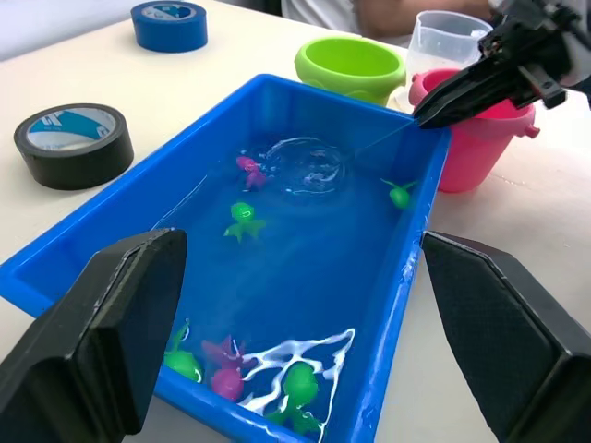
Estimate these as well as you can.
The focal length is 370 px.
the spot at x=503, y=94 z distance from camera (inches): 10.4
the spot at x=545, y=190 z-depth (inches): 15.2
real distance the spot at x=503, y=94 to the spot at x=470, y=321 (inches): 9.9
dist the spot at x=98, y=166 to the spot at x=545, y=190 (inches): 17.4
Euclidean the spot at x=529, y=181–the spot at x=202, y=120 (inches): 13.8
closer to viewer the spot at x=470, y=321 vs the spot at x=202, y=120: spot at x=470, y=321
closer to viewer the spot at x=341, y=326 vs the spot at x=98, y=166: spot at x=341, y=326
